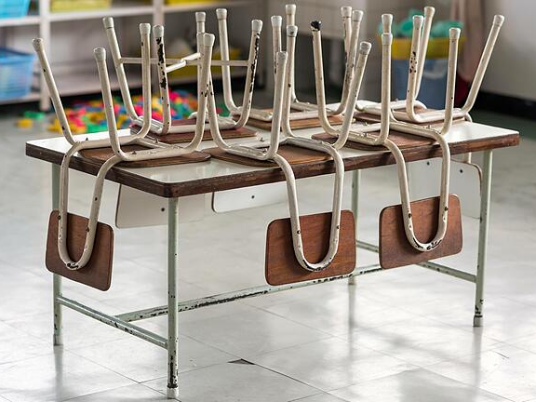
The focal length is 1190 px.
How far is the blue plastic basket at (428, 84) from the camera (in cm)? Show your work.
Edge pixels: (391, 83), (446, 83)
Actual size ≈ 32.8 cm
Size in the image = 446 - 391 = 55 px
Distance from the camera = focal length * actual size / size in the image = 1190 * 32.8 / 55 = 709.7 cm
